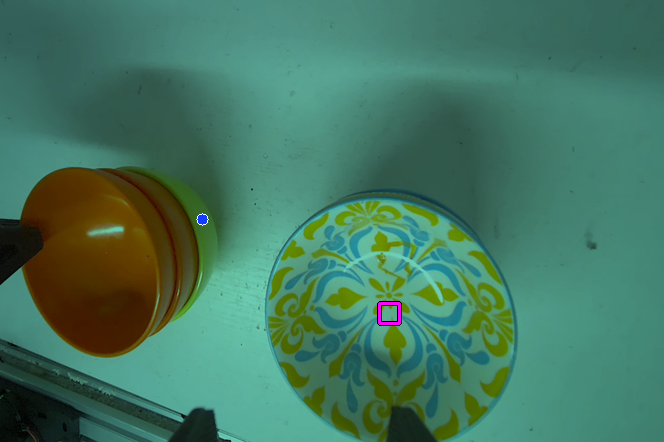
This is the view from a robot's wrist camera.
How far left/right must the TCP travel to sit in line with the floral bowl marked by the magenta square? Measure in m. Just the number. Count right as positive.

0.054

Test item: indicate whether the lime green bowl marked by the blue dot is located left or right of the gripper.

left

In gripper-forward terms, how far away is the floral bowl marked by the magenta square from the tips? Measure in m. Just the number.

0.110

